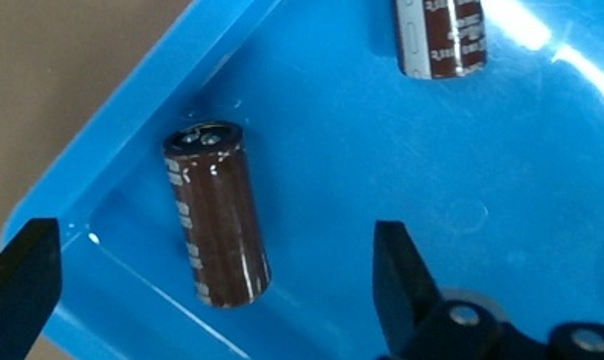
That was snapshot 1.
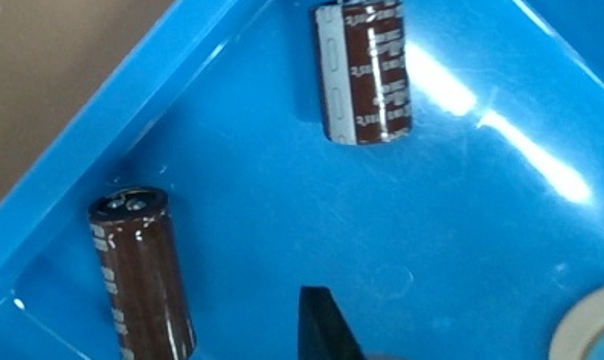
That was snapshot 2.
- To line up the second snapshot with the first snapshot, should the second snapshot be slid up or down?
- up
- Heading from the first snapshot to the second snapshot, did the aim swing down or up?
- up
